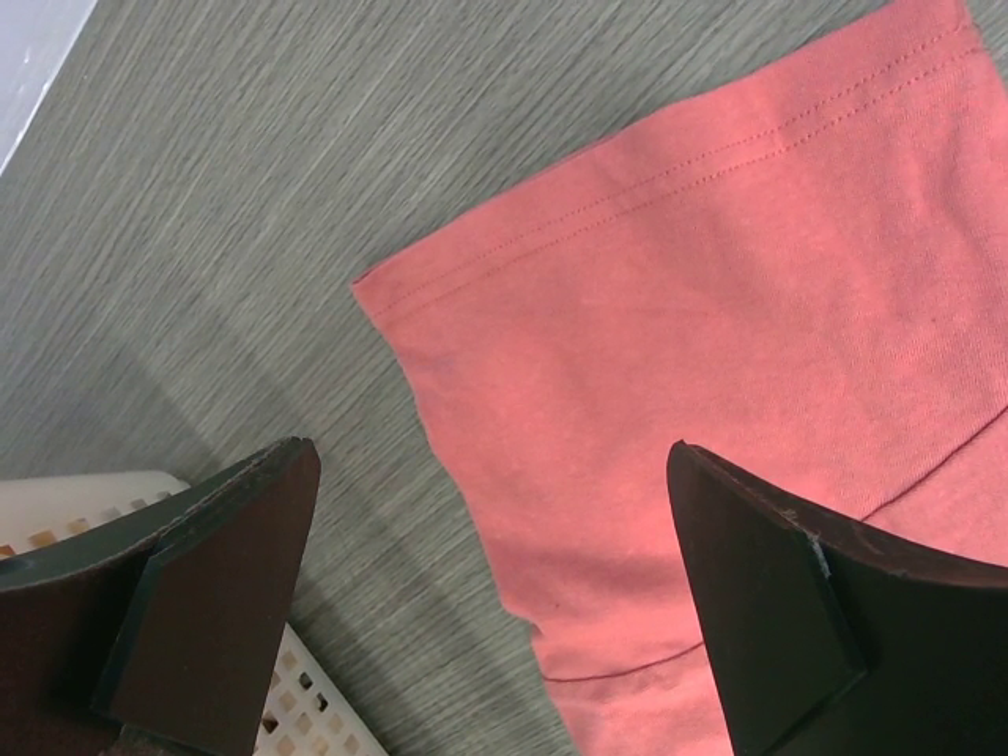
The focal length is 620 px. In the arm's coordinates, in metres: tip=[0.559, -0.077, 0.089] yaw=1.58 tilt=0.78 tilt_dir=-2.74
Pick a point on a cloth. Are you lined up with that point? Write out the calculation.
Cloth: at (761, 276)
Spot straight below the gripper: (562, 404)
Gap right in the picture ≈ 0.060 m
Gap up in the picture ≈ 0.043 m
Picture right, in the arm's axes = (cos(yaw), sin(yaw)) = (cos(1.58), sin(1.58)) = (-0.009, 1.000)
Picture up, in the arm's axes = (-sin(yaw), cos(yaw)) = (-1.000, -0.009)
Move = gap right * picture right + gap up * picture up = 0.060 * (-0.009, 1.000) + 0.043 * (-1.000, -0.009) = (-0.044, 0.060) m
Goal = tip + move = (0.559, -0.077) + (-0.044, 0.060) = (0.515, -0.017) m
Length of the move = sqrt((-0.044)^2 + 0.060^2) = 0.074 m
Lined up (within 0.02 m)? 0.074 >= 0.02, so no
